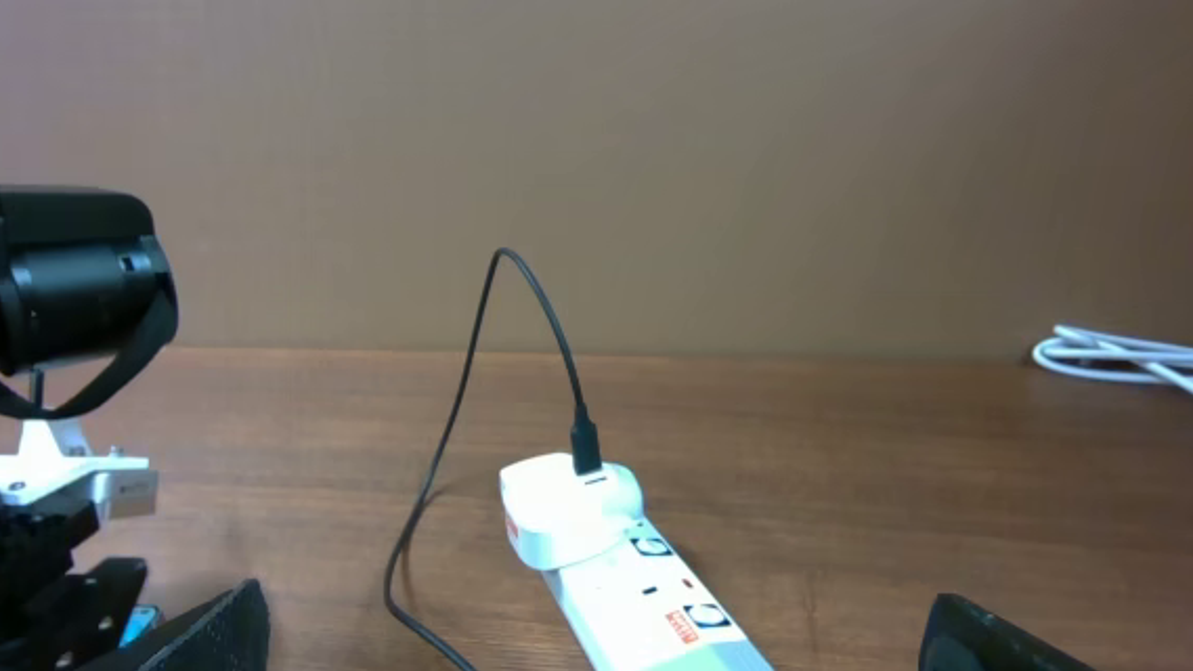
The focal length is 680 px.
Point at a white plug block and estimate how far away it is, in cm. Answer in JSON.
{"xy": [571, 512], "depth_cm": 33.6}
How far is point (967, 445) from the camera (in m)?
0.485
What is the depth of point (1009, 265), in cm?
58.2
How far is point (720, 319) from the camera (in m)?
0.631
